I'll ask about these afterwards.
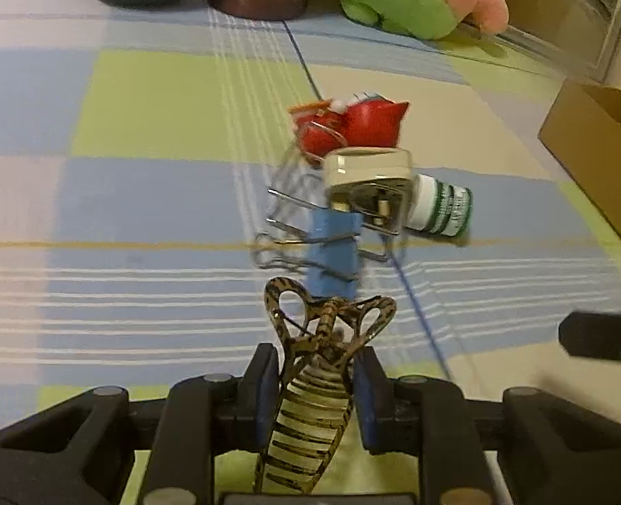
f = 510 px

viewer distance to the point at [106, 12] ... 41 cm.
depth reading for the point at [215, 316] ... 22 cm.
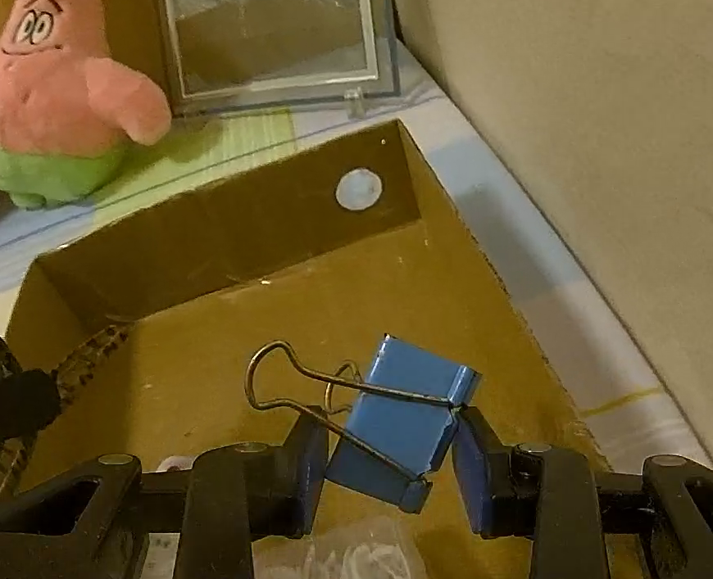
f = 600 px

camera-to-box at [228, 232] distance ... 32 cm.
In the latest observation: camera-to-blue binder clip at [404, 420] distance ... 13 cm.
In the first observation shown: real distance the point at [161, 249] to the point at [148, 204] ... 3 cm.
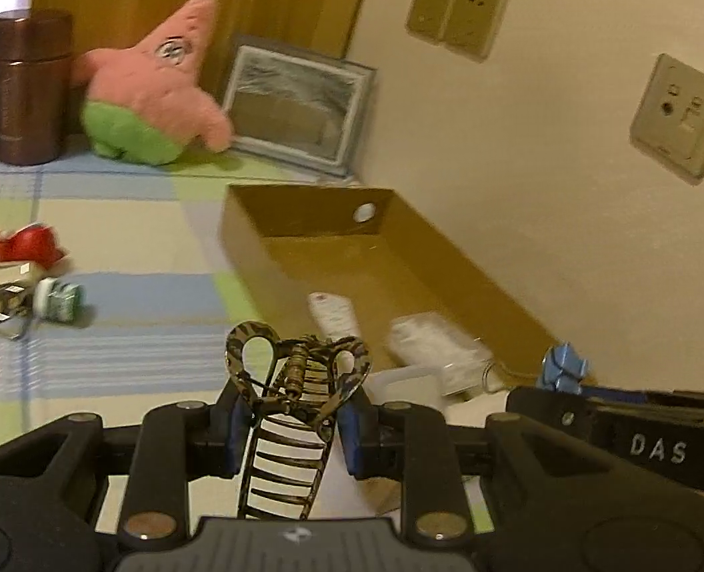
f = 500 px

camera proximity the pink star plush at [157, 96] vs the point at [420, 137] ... The pink star plush at [157, 96].
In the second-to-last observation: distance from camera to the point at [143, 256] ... 32 cm.
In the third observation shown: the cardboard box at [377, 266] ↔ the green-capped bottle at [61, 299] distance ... 34 cm.
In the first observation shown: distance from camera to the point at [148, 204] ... 26 cm.
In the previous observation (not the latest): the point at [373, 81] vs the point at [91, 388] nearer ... The point at [91, 388].
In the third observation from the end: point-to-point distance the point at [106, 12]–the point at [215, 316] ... 35 cm.
